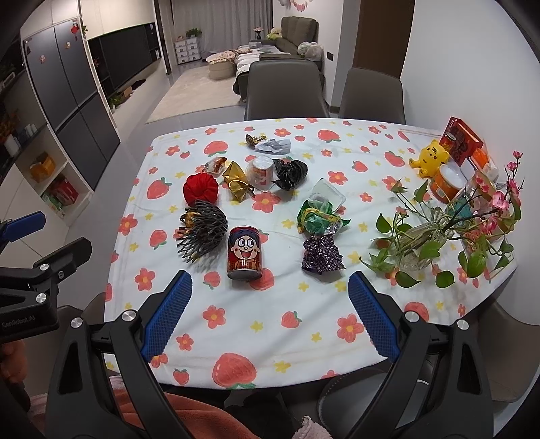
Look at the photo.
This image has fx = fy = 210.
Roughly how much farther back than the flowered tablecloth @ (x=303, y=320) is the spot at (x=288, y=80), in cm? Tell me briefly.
Just about 59.1 cm.
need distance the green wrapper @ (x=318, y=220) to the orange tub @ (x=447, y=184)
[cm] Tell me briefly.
The distance is about 45.7 cm.
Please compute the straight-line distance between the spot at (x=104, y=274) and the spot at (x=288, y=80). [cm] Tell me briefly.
About 173.3 cm.
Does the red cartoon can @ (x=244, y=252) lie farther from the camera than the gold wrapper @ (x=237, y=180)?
No.
